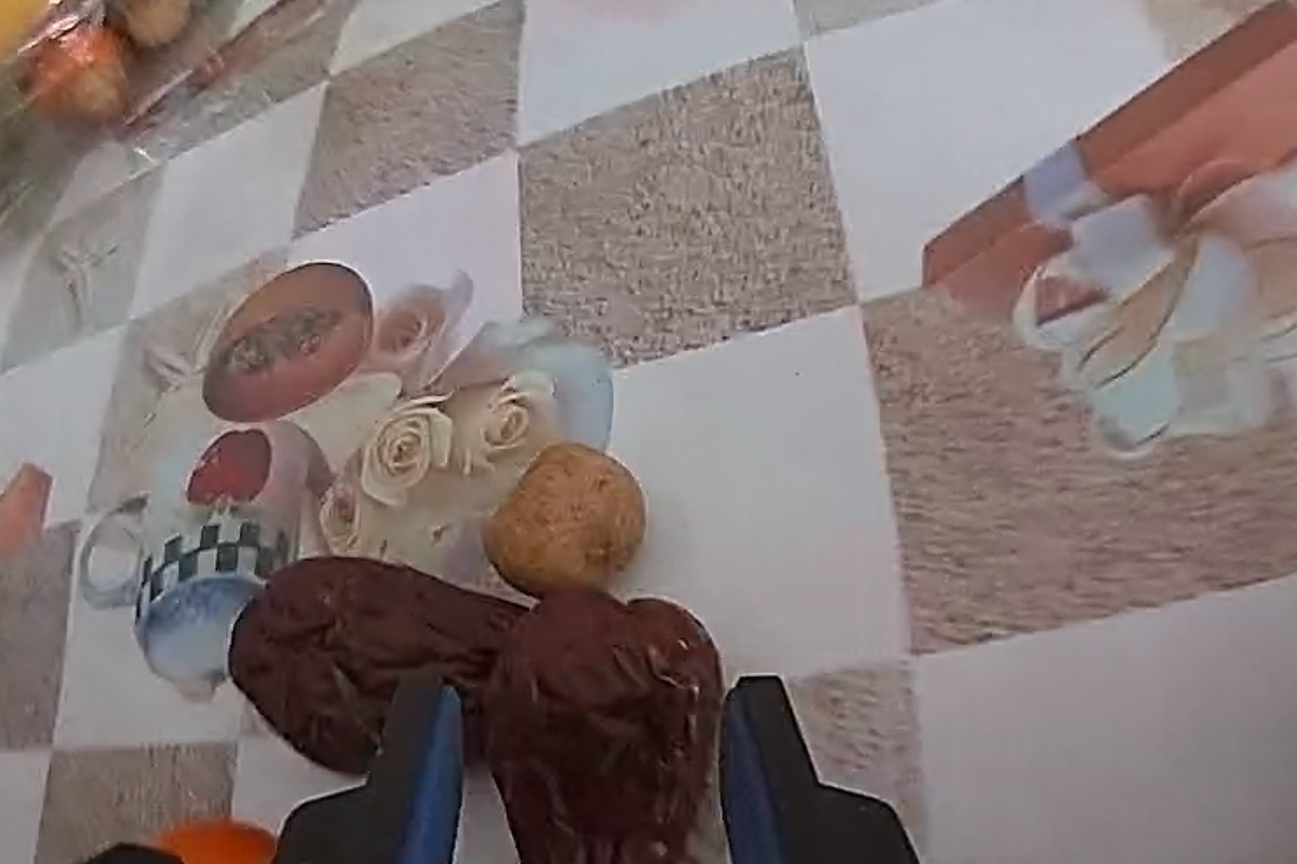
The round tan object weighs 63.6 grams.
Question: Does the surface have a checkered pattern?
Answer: Yes, it does

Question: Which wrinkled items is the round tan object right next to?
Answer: The dark brown ones

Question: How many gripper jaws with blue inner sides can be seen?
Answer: Two

Question: What does the thing @ (565,523) measure across (centimetres)? A rough figure will do.
Answer: 2

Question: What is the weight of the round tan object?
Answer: 63.6 grams

